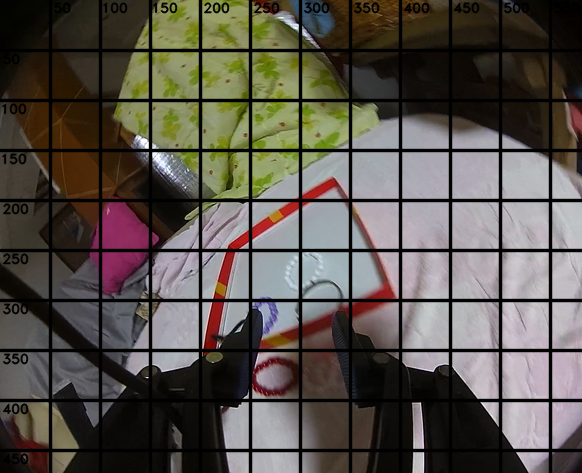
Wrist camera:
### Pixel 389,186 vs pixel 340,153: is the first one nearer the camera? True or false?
true

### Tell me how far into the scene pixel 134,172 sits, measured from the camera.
86 cm

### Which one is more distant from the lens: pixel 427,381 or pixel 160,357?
pixel 160,357

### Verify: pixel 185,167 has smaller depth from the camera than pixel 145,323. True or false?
false

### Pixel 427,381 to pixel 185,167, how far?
116 cm

